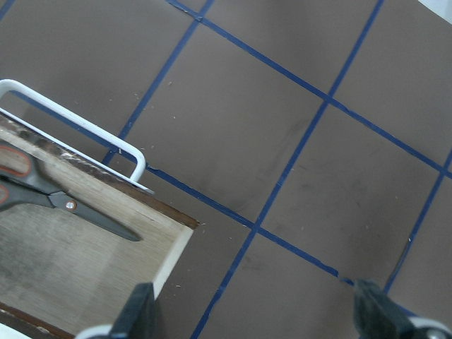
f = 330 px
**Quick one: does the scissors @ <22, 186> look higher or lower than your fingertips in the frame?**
The scissors @ <22, 186> is higher in the frame.

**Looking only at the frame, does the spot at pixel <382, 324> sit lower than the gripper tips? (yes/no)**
Yes.

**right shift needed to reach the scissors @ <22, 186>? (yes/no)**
no

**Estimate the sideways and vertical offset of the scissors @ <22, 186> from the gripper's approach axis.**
The gripper should go 22.6 cm to the left and 2.2 cm up.

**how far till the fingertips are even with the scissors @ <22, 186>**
17.9 cm more.

